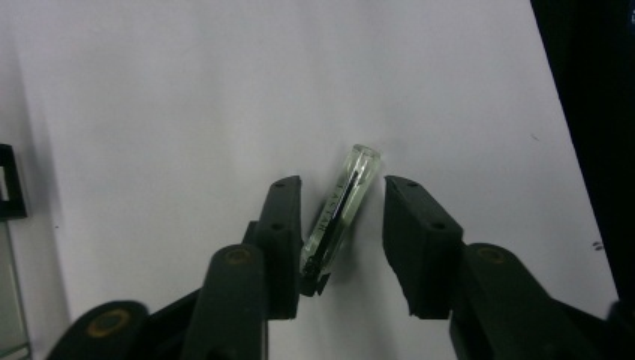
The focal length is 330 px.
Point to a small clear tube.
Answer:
(340, 209)

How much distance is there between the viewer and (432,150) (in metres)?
0.113

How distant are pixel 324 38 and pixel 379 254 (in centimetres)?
7.9

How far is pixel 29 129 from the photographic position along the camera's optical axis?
119 mm

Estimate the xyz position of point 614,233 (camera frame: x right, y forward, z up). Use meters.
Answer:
(0.107, 0.116, -0.019)

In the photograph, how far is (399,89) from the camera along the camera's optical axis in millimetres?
115

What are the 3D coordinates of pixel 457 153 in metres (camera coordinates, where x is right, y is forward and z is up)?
(0.048, 0.113, 0.009)

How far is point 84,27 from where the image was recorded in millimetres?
121

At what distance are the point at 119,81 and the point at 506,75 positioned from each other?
5.52 inches

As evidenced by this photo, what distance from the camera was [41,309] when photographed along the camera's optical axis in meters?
0.114

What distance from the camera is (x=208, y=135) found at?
11.6cm

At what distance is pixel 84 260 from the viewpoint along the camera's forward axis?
0.375 ft

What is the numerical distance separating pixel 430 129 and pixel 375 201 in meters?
0.032

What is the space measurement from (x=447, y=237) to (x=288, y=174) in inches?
2.39

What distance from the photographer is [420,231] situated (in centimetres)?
7.1
